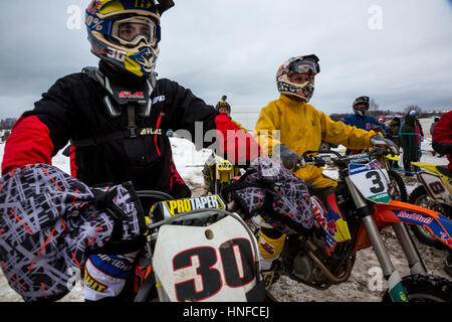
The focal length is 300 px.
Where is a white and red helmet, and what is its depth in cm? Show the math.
Pixel: (297, 68)
Edge pixels: (285, 94), (312, 54)
Size in the image = sqrt((312 - 285)^2 + (94 - 54)^2) = 48 px
Physical size ≈ 29.8 cm
Distance from the camera = focal length * physical size / size in the image = 300 * 29.8 / 48 = 186.2 cm
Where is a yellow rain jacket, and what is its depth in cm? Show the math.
Pixel: (305, 133)
Edge pixels: (258, 119), (370, 146)
Size in the image = sqrt((370 - 258)^2 + (146 - 119)^2) = 115 px
Physical size ≈ 73.5 cm
Distance from the camera = focal length * physical size / size in the image = 300 * 73.5 / 115 = 191.7 cm
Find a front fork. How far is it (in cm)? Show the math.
Pixel: (381, 248)
Edge pixels: (349, 177), (407, 301)
Size in the image = sqrt((407 - 349)^2 + (301 - 177)^2) = 137 px
Physical size ≈ 58.2 cm
Distance from the camera = focal length * physical size / size in the image = 300 * 58.2 / 137 = 127.4 cm
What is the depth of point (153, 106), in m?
1.12
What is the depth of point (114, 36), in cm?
107.2
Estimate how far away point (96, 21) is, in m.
1.07
